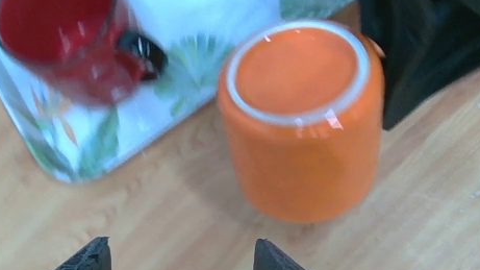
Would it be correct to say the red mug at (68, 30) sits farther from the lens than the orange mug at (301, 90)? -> Yes
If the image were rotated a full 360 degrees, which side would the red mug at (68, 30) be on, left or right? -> Left
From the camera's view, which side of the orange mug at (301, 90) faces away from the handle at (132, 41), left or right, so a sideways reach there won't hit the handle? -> Right
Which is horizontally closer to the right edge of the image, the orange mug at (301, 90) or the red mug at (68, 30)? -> The orange mug
